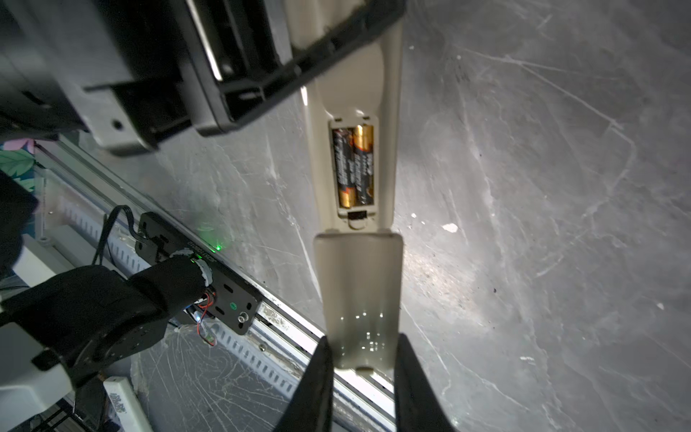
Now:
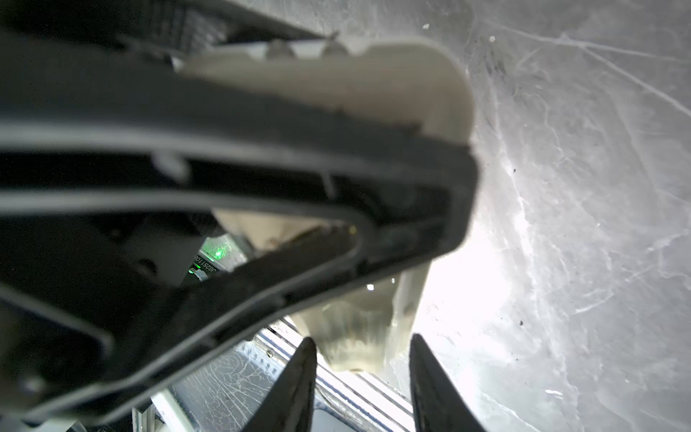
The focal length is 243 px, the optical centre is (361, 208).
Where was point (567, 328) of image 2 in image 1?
[531, 292]
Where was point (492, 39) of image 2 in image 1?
[459, 57]
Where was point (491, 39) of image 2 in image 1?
[458, 57]
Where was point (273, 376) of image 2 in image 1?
[263, 375]
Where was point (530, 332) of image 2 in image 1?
[503, 299]
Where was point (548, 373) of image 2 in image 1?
[520, 338]
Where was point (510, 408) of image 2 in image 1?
[491, 380]
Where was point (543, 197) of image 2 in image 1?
[503, 176]
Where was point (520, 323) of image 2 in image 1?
[494, 290]
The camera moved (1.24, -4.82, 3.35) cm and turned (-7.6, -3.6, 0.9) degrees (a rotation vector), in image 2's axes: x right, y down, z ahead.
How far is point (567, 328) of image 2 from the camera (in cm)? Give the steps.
Match in image 1: (531, 292)
Lens distortion: small
Corrected for the turn = (531, 292) rotated by (7.6, 3.6, -0.9) degrees = (549, 258)
Parallax in y = 258 - 328 = -70 px
Pixels from centre = 258 - 208 = 50 px
Depth = (focal length * move down - pixels from centre * move ahead) / parallax = (243 * (-4.82) - 50 * 3.35) / (-70) = (-1171.26 - 167.5) / (-70) = -1338.76 / (-70) = 19.1 cm
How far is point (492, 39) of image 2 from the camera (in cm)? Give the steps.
Match in image 1: (459, 57)
Lens distortion: small, but non-square pixels can throw off triangulation
Estimated depth: about 14.3 cm
